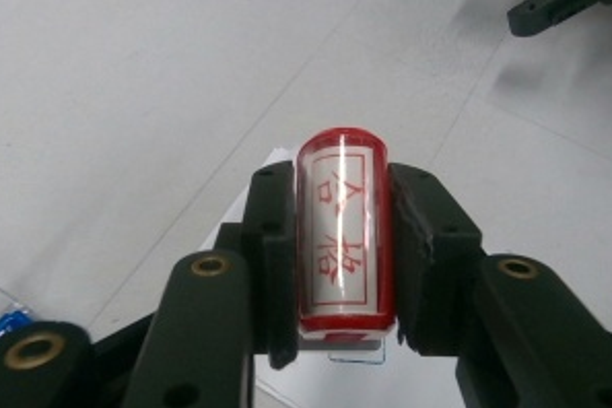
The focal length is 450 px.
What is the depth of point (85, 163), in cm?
22.5
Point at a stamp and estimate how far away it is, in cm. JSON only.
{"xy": [345, 233], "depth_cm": 10.1}
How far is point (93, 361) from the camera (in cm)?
6.5
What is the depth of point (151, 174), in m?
0.224
